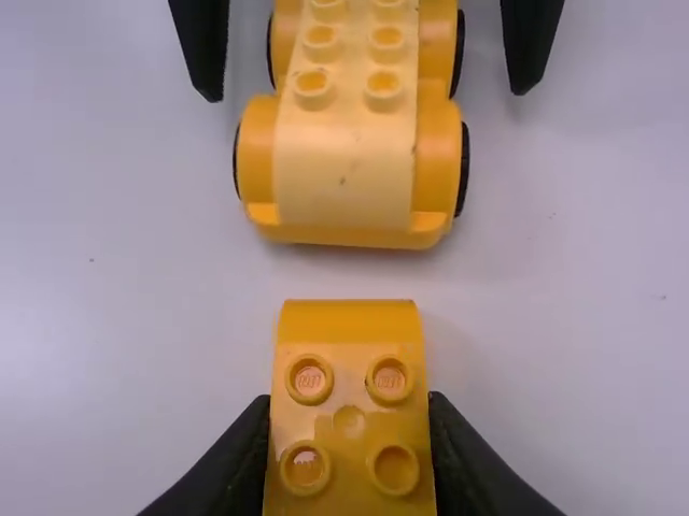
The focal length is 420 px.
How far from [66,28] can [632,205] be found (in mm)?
228

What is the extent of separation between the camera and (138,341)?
0.375ft

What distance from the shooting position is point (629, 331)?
4.25 inches

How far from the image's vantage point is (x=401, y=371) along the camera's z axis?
0.086 metres

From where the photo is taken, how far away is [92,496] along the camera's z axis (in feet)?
0.321

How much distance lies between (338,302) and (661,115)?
0.419 feet

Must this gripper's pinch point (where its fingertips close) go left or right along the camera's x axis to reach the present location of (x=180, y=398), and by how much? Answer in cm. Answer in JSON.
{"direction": "left", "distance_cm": 4.3}

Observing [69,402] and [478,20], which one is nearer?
[69,402]

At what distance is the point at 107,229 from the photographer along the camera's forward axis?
0.131 m

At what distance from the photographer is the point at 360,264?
0.396 ft

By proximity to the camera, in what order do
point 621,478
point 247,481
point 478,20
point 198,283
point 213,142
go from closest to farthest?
point 247,481
point 621,478
point 198,283
point 213,142
point 478,20

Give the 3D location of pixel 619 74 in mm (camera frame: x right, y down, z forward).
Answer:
(97, -67, 148)

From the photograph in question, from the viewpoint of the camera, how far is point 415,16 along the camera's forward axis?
0.109 metres

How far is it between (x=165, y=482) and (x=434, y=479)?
6.3 centimetres

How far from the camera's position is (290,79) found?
100 mm

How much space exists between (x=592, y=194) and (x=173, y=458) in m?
0.137

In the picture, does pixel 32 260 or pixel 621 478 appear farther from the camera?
pixel 32 260

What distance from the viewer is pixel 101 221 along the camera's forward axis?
0.435 ft

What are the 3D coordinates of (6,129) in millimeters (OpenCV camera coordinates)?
(-124, -49, 154)

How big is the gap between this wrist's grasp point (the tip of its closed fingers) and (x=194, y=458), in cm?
3.9

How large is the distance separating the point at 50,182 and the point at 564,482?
0.174 m

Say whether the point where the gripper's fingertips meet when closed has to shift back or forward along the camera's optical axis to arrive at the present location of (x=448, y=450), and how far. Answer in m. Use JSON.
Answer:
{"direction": "back", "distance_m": 0.025}

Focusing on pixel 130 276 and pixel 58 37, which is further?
pixel 58 37

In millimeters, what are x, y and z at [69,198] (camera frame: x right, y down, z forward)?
(-91, -21, 138)

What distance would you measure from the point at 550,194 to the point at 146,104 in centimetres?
14.4

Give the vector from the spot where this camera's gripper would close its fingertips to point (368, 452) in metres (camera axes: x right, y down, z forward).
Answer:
(0.004, 0.001, -0.015)

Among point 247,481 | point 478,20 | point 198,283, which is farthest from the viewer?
point 478,20
